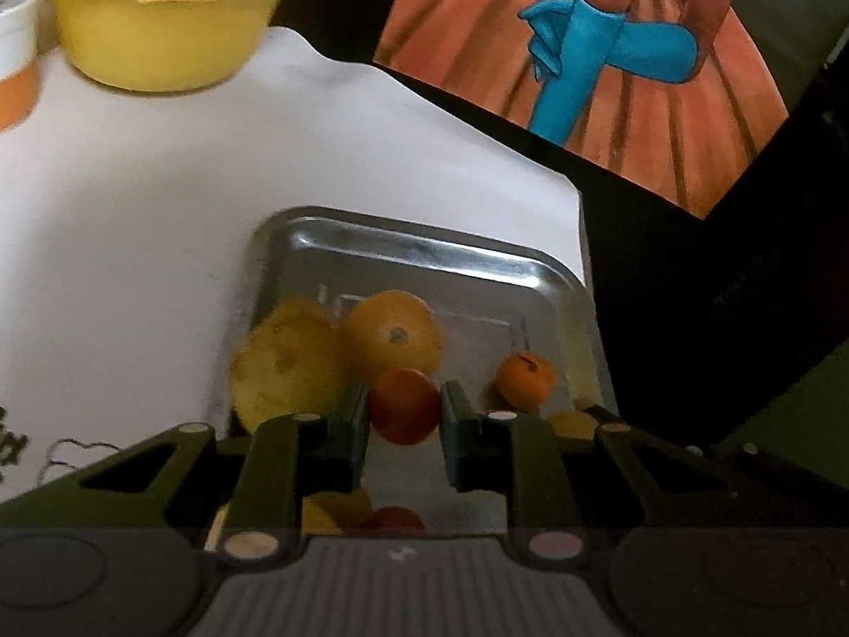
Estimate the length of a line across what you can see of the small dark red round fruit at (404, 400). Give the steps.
Actual span ≈ 2.2 cm
Edge pixels: (404, 368), (404, 444)
Apparent span = 444 - 368 = 76 px
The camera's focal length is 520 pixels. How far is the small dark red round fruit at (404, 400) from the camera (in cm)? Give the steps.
Depth = focal length · actual span / apparent span = 520 · 2.2 / 76 = 15.1 cm
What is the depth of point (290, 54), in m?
0.442
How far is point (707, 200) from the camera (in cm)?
73.7
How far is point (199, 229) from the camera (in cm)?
27.7
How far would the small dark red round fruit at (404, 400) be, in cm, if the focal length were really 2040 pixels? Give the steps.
Depth = focal length · actual span / apparent span = 2040 · 2.2 / 76 = 59.1 cm
